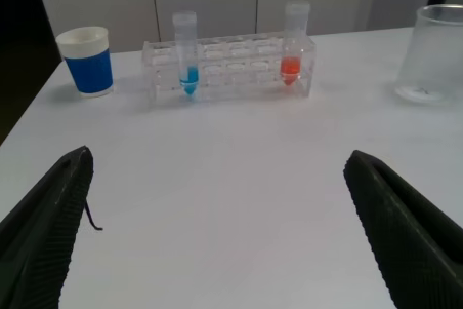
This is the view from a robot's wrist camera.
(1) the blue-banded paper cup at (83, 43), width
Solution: 6.4 centimetres
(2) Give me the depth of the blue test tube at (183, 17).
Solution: 43.5 centimetres
